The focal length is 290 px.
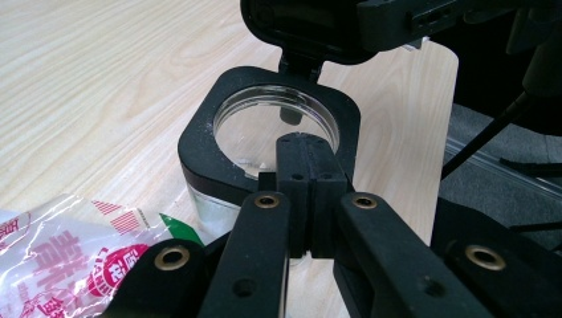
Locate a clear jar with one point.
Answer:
(265, 133)

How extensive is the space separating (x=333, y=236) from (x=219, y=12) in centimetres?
33.2

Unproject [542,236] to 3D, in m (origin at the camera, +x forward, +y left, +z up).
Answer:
(0.923, -0.854, -0.253)

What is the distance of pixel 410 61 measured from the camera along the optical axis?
328 millimetres

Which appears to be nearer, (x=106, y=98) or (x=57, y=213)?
(x=57, y=213)

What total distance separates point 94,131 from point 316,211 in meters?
0.20

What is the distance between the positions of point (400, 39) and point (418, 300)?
0.10 m

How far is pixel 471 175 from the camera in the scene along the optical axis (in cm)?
105.1

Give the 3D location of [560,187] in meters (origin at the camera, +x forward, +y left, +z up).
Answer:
(1.066, -1.049, -0.108)

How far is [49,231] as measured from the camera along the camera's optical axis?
12.7cm

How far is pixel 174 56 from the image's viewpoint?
27.9 cm

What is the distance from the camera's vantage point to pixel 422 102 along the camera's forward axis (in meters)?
0.29

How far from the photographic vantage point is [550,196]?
1.03 metres

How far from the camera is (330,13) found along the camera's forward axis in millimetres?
127

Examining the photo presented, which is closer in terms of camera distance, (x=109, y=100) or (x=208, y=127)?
(x=208, y=127)

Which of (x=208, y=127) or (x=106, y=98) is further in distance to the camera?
(x=106, y=98)

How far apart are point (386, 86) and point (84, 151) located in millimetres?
274

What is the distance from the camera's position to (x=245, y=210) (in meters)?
0.07
